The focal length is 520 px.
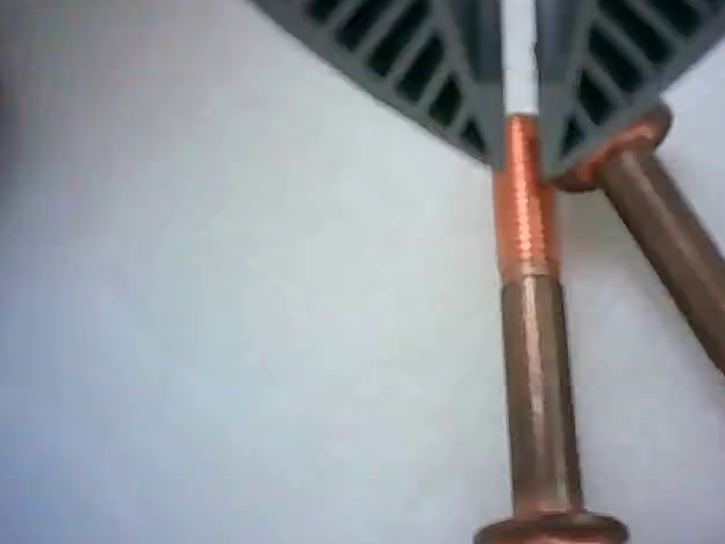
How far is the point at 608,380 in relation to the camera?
0.16 meters

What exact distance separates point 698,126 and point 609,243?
4.7cm

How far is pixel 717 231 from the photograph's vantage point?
0.16 metres

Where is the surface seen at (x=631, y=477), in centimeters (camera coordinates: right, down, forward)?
(7.8, 5.9, 15.2)

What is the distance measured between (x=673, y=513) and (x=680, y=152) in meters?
0.11

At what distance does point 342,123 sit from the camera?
22.1 centimetres

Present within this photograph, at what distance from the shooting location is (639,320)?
0.16 metres

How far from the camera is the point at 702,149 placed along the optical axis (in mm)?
168

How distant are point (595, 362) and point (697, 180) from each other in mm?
65

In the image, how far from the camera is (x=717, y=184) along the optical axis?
16.3 cm

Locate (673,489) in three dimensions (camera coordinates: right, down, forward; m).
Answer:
(0.087, 0.061, 0.148)

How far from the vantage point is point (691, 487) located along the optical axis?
14.6cm

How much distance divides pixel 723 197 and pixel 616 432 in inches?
3.11

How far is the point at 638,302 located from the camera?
163mm

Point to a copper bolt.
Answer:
[533, 344]
